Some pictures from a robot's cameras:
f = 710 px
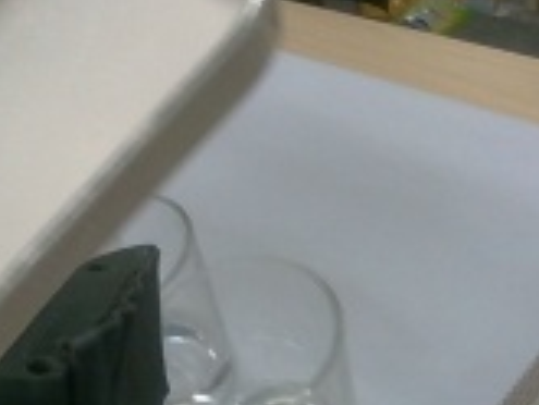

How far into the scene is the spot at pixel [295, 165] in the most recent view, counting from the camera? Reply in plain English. From where the picture was taken, the spot at pixel [295, 165] in the most recent view is about 17.4 inches away.
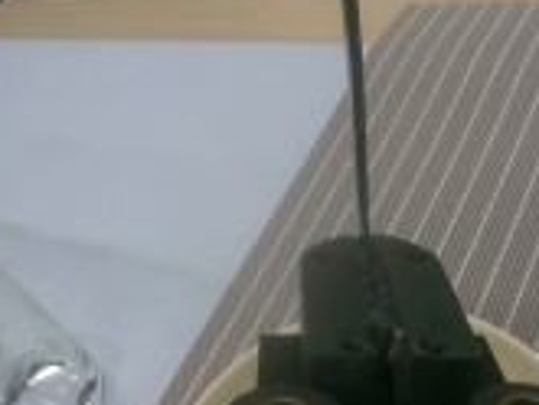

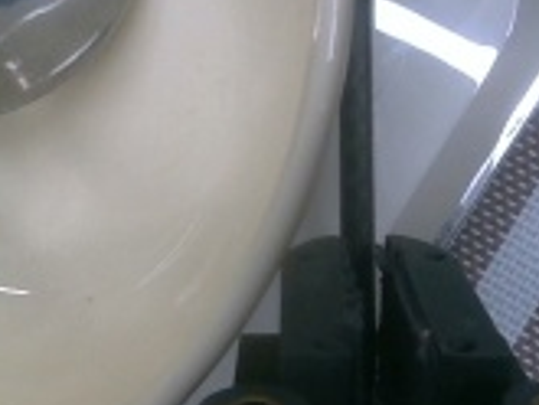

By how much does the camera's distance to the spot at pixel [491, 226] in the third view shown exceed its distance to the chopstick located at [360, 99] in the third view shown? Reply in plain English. The difference in camera distance, the spot at pixel [491, 226] in the third view shown minus the chopstick located at [360, 99] in the third view shown, is 1.2 inches.
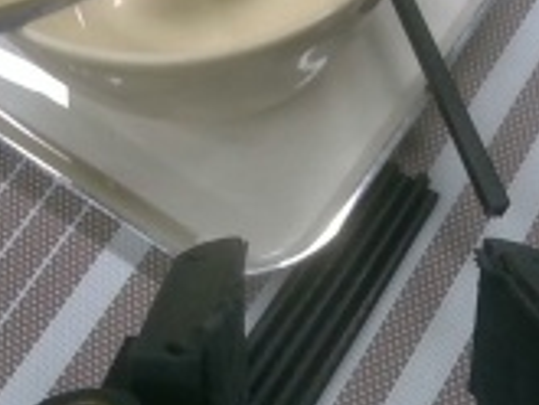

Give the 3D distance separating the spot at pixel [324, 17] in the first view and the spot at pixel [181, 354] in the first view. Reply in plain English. The Euclidean distance from the spot at pixel [324, 17] in the first view to the spot at pixel [181, 354] in the first view measures 16.2 inches.
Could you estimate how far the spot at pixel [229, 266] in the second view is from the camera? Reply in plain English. The spot at pixel [229, 266] in the second view is at a depth of 13.1 inches.
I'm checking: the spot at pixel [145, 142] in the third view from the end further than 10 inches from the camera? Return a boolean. true
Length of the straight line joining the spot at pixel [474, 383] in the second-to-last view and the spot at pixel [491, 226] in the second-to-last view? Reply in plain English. In the real scene, the spot at pixel [474, 383] in the second-to-last view and the spot at pixel [491, 226] in the second-to-last view are separated by 2.4 inches, point to point.
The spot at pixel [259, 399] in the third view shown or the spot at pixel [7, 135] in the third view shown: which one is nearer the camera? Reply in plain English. The spot at pixel [259, 399] in the third view shown and the spot at pixel [7, 135] in the third view shown differ in depth, and the closer of them is the spot at pixel [259, 399] in the third view shown.
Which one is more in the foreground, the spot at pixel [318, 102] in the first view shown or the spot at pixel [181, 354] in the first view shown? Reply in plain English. Between the spot at pixel [318, 102] in the first view shown and the spot at pixel [181, 354] in the first view shown, the lens is nearest to the spot at pixel [181, 354] in the first view shown.
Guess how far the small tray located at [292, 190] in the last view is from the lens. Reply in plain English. From the lens, the small tray located at [292, 190] in the last view is about 8.2 inches away.
